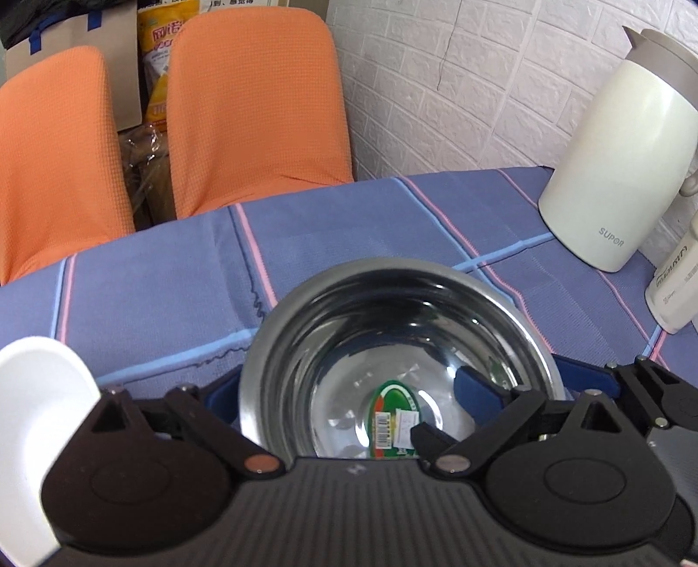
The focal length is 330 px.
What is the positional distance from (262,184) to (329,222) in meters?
0.48

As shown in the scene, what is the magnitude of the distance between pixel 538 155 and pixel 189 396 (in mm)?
523

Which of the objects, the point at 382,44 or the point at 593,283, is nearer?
the point at 593,283

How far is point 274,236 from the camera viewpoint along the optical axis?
22.3cm

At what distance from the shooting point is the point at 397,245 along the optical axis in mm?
237

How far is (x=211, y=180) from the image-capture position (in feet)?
1.87

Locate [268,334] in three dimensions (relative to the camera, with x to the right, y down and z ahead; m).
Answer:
(-0.035, 0.017, 0.122)

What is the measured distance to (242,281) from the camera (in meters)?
0.19

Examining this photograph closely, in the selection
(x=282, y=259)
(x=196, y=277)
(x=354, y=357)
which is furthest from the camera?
(x=282, y=259)

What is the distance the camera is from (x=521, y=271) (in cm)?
24.5

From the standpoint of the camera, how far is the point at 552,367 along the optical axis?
0.13m

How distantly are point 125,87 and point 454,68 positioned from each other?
0.77 m

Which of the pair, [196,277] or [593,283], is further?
[593,283]

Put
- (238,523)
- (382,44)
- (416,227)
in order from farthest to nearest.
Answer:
(382,44) → (416,227) → (238,523)

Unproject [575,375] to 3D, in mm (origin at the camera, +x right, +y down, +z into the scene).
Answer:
(125, 49, 154)

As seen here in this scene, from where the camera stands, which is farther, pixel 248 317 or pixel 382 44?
pixel 382 44

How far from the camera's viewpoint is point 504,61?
0.39 meters

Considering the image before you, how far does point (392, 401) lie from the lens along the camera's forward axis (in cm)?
15.6

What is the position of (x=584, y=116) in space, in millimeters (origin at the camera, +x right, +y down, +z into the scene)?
(227, -176, 234)

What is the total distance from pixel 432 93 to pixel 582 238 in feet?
1.52

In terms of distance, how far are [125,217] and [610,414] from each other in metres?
0.67

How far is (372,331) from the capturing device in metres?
0.16

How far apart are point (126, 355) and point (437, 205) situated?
0.27m
